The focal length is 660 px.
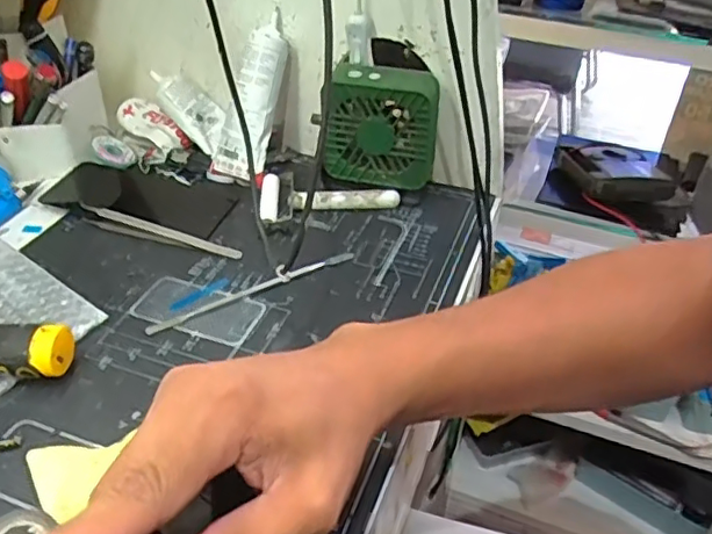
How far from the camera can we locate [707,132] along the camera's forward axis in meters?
1.070

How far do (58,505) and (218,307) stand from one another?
167 mm

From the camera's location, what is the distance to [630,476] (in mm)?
1183

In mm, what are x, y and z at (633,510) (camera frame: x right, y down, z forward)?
(489, 427, 1175)

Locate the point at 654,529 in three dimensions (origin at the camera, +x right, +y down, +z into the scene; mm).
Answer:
(519, 456, 1162)

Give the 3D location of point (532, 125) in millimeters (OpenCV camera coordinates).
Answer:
(276, -221, 1019)

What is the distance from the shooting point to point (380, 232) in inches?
21.99

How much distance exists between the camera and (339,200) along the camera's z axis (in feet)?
1.884

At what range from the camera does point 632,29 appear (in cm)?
70.4

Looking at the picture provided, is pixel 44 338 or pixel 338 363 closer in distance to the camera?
pixel 338 363

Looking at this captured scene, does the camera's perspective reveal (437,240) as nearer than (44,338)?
No

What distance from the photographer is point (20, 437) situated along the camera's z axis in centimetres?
39.0

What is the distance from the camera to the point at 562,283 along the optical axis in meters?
0.360

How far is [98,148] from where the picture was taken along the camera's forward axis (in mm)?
625

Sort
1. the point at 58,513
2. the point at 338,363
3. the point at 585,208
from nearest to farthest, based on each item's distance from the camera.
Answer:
the point at 338,363 → the point at 58,513 → the point at 585,208

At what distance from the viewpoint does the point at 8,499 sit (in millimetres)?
361

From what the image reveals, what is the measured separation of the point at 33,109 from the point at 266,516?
1.533 feet

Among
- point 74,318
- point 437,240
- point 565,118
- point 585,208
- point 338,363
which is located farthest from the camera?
point 565,118

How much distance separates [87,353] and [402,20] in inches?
13.94

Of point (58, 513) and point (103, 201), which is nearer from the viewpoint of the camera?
point (58, 513)

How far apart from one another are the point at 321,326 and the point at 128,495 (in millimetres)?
259

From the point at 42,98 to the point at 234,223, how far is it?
198 mm

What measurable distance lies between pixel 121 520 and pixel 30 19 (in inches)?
21.07
